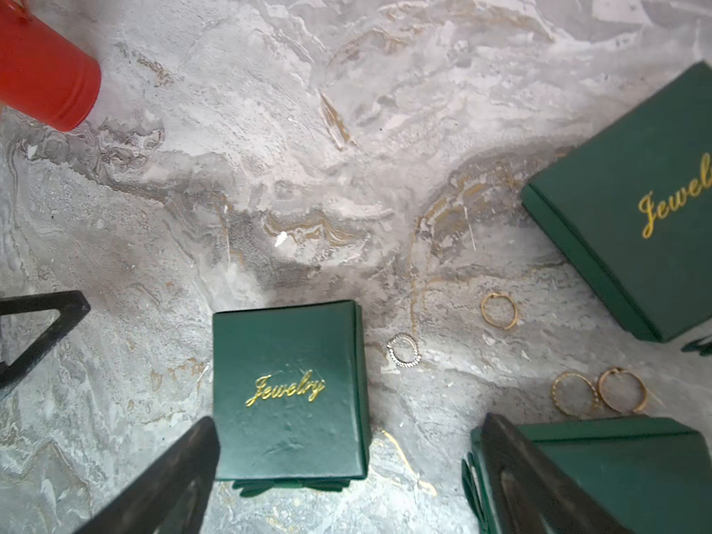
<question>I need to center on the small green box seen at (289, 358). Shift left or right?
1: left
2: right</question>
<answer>1</answer>
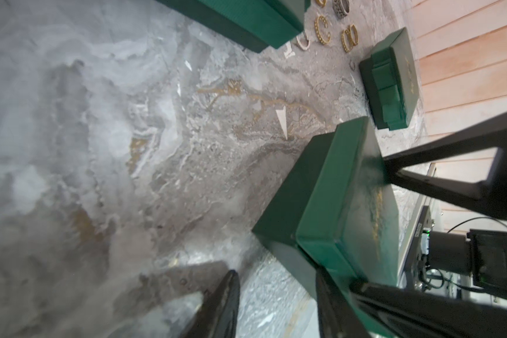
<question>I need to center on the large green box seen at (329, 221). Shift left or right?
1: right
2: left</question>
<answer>1</answer>
